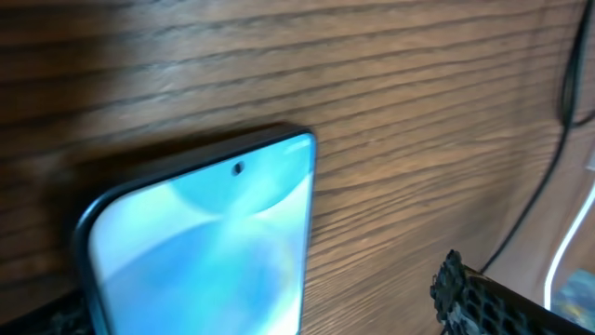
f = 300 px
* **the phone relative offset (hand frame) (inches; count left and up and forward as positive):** [+1, +1, +0]
